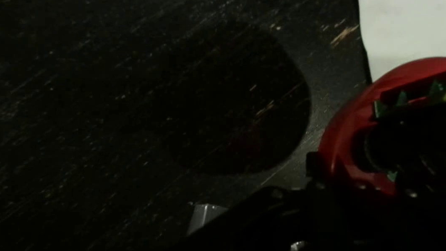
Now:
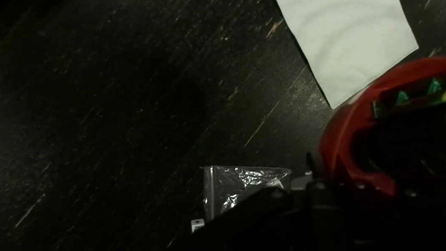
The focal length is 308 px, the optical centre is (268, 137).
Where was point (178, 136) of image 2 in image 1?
[170, 150]
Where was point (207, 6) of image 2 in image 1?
out of view
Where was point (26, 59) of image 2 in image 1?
out of view
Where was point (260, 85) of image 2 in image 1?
[304, 106]
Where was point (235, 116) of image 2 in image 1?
[259, 140]
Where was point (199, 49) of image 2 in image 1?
[236, 32]
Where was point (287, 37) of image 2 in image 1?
[356, 52]
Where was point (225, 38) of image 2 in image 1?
[277, 27]
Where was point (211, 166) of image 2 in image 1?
[205, 205]
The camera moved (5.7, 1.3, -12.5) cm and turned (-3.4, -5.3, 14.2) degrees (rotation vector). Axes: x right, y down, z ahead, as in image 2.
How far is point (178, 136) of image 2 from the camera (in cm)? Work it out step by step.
Match in image 1: (170, 150)
Lens distortion: small
Without the rotation = (170, 150) rotated by (3.4, 5.3, -14.2) degrees = (204, 151)
Disparity in x = 204 - 178 = 26 px
Pixels from centre = 204 - 268 = -64 px
Depth = (focal length * move right - pixels from centre * move ahead) / disparity = (308 * 5.7 - (-64) * (-12.5)) / 26 = (1755.6 - 800) / 26 = 955.6 / 26 = 36.8 cm
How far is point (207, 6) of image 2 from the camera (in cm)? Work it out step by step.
Match in image 1: out of view, so can't triangulate
Estimated depth: about 35.7 cm
